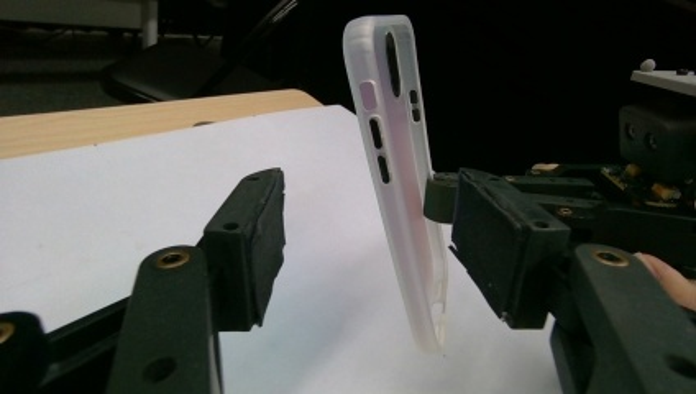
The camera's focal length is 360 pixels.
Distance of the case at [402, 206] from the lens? ~13.8 cm
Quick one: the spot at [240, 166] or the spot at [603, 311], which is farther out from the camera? the spot at [240, 166]
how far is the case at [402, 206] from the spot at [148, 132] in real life ~40.4 cm
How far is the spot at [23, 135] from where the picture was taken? ~36.0 cm
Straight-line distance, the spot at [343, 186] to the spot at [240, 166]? ~12.8 cm
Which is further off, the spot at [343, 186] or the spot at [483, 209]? the spot at [343, 186]
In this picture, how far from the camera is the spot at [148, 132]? ~43.2 cm
